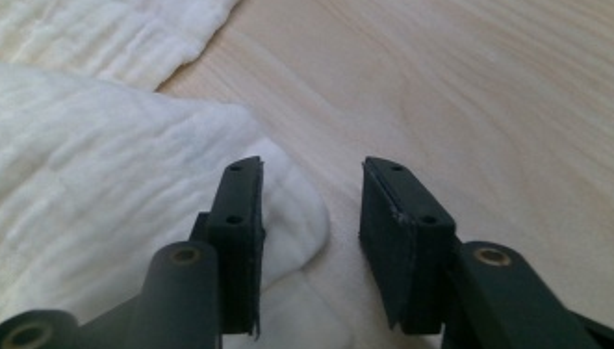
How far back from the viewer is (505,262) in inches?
2.74

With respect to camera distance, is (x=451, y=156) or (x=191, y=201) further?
(x=451, y=156)

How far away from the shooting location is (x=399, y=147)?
124mm

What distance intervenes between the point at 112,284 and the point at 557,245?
10.9 cm

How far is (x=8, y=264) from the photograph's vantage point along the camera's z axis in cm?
8.3

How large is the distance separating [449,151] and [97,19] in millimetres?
133

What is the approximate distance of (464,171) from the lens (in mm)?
119

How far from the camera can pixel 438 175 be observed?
119 mm

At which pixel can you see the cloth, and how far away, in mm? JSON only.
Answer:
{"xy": [52, 175], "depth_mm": 87}

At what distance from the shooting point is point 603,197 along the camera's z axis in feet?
0.370

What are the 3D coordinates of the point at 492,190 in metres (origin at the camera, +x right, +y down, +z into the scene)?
(0.051, 0.004, 0.116)

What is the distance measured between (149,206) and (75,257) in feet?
0.061

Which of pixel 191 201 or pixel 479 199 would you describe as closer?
pixel 191 201

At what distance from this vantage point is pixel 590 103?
0.125 m

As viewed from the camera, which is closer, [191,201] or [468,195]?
[191,201]

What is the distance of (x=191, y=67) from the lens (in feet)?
0.475

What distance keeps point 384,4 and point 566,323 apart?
125 mm

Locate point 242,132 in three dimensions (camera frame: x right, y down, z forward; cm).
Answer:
(-1.9, -1.2, 11.6)
